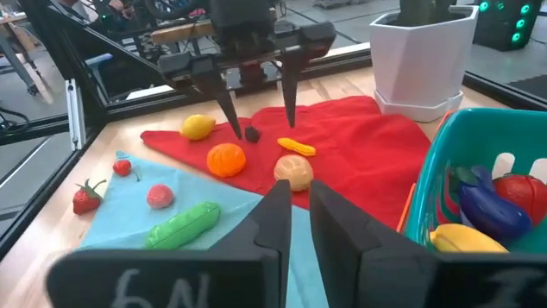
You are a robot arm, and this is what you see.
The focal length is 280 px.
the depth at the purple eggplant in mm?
238 mm, roughly.
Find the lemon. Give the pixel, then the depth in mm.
[198, 127], 470 mm
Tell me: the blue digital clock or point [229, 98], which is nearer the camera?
I can't tell, because I don't see any blue digital clock.
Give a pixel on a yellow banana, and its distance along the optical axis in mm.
[462, 236], 222 mm
